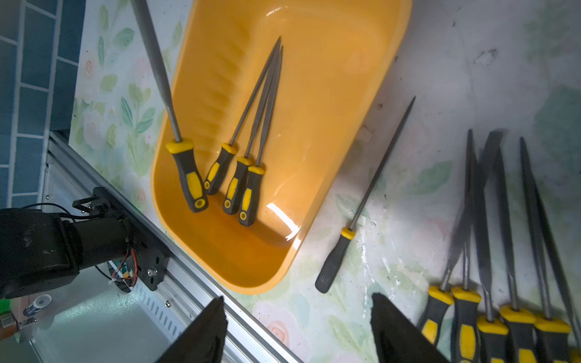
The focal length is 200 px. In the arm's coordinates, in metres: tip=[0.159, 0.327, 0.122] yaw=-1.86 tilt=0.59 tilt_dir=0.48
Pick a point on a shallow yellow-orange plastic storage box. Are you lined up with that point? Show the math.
Shallow yellow-orange plastic storage box: at (342, 37)
Where the gripper would land: (337, 241)
Error right in the image: about -0.001 m
Error up in the image: about 0.171 m
Image right, in the arm's axes = (cos(yaw), sin(yaw)) = (cos(-1.86), sin(-1.86)) = (-0.285, -0.958)
Image up, in the arm's axes = (-sin(yaw), cos(yaw)) = (0.958, -0.285)
Move = error right * image right + error up * image up = -0.001 * (-0.285, -0.958) + 0.171 * (0.958, -0.285) = (0.164, -0.048) m
New position = tip + move = (0.159, 0.327) + (0.164, -0.048) = (0.323, 0.279) m
Length of the move = sqrt(0.164^2 + (-0.048)^2) = 0.171 m
Lined up (within 0.02 m)? 0.171 >= 0.02, so no
